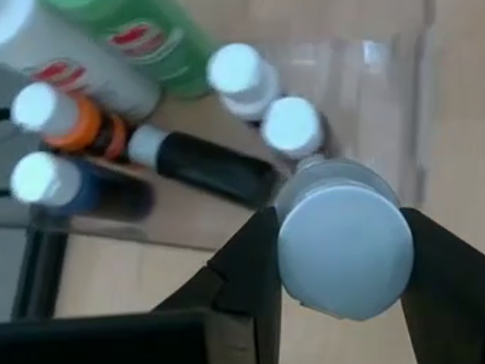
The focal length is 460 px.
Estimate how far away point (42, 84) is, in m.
0.244
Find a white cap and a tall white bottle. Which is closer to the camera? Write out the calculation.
White cap: pixel (345, 239), depth ≈ 8.3 cm
Tall white bottle: pixel (24, 26), depth ≈ 20.8 cm
Depths: 8.3 < 20.8
Closer to the camera: white cap
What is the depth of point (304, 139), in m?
0.205
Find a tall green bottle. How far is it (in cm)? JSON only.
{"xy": [130, 19], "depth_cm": 22.5}
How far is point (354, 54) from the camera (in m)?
0.320
